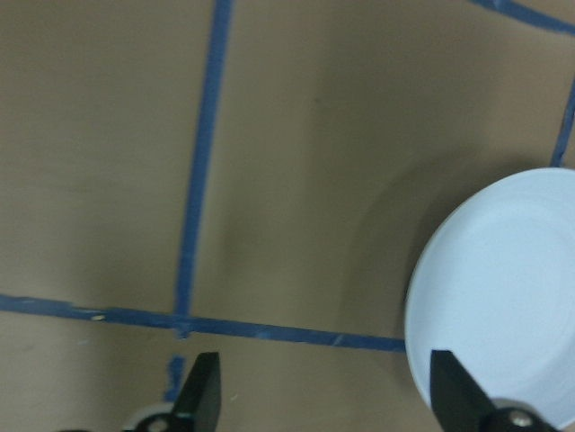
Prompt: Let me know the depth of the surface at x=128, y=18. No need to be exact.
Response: 0.21 metres

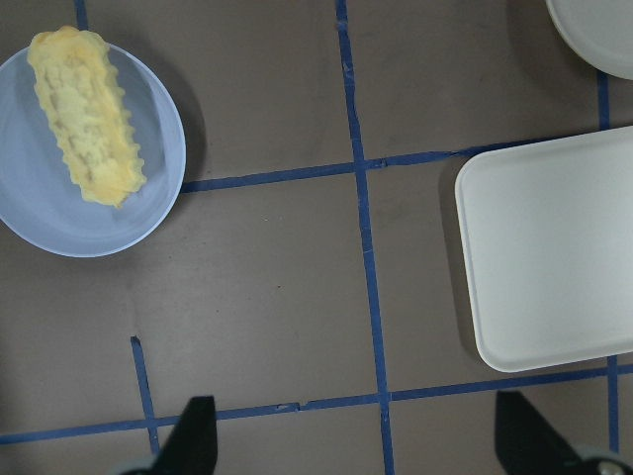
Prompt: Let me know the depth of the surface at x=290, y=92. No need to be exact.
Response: 0.44 metres

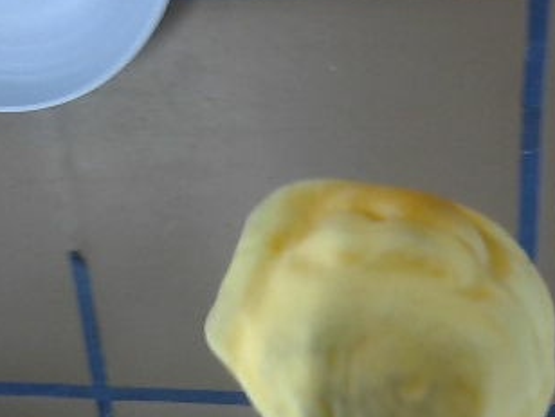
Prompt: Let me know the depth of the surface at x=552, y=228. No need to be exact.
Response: 0.42 metres

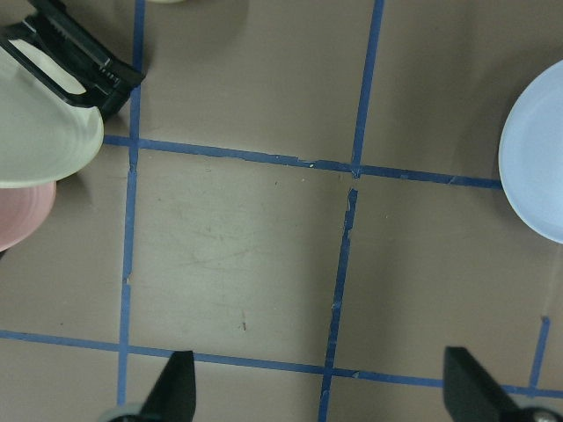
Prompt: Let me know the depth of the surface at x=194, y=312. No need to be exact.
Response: 0.47 metres

